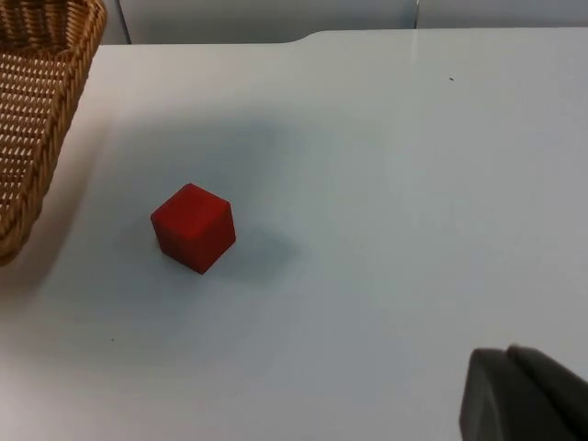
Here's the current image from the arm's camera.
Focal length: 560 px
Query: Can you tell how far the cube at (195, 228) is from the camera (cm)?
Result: Looks like 46.2 centimetres.
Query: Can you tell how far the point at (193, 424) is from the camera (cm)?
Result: Looks like 40.5 centimetres.
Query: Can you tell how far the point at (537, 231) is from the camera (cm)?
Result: Looks like 51.3 centimetres.
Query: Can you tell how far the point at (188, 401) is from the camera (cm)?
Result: Looks like 41.7 centimetres.
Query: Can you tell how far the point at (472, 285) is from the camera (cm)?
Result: Looks like 47.7 centimetres.
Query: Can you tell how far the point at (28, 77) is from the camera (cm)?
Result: Looks like 51.8 centimetres.
